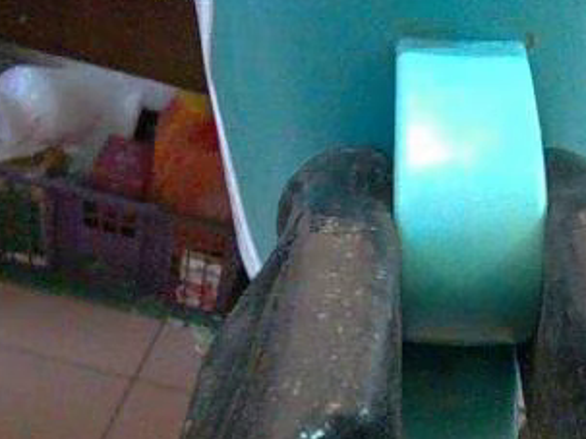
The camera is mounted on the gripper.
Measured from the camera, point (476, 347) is 81mm away.
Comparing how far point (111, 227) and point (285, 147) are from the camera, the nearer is point (285, 147).
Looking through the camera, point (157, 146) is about 1140mm away.
